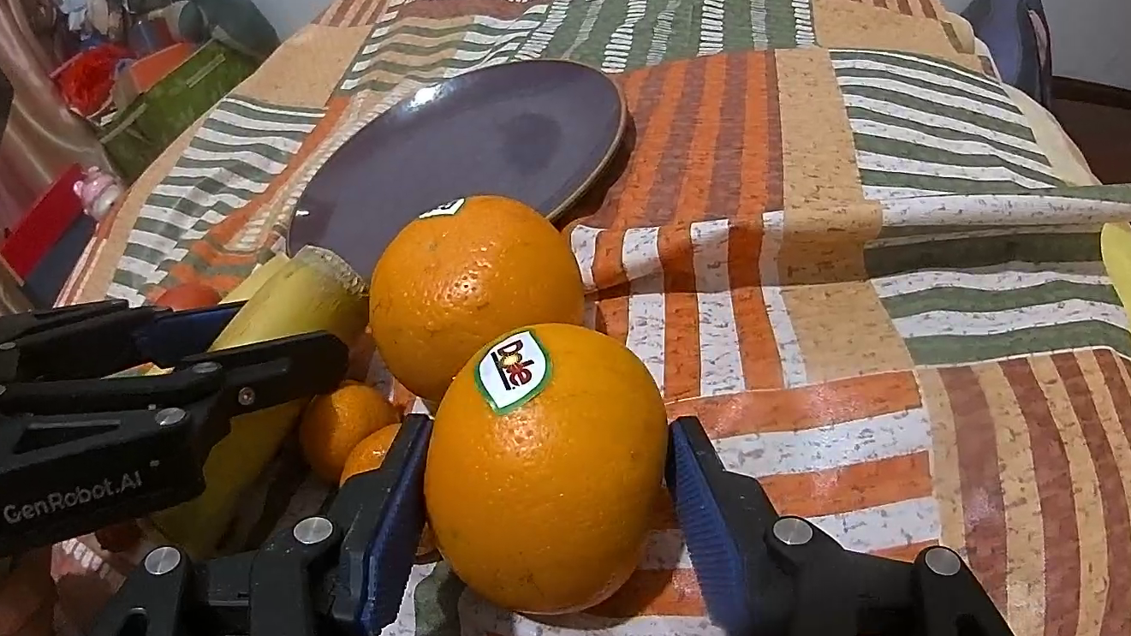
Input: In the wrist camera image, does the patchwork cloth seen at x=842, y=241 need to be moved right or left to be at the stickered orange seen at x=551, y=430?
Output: Left.
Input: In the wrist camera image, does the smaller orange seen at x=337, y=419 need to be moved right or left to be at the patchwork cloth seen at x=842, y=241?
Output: Right.
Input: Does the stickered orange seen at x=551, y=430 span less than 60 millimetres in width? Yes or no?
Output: Yes.
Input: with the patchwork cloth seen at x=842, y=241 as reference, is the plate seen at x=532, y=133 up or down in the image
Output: Up.
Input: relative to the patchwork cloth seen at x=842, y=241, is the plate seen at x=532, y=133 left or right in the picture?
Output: Left.
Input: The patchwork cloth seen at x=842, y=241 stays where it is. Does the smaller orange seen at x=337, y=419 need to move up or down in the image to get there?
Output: Up.
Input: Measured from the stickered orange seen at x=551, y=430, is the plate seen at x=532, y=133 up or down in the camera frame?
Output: Up.
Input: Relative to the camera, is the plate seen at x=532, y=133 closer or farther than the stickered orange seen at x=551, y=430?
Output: Farther.
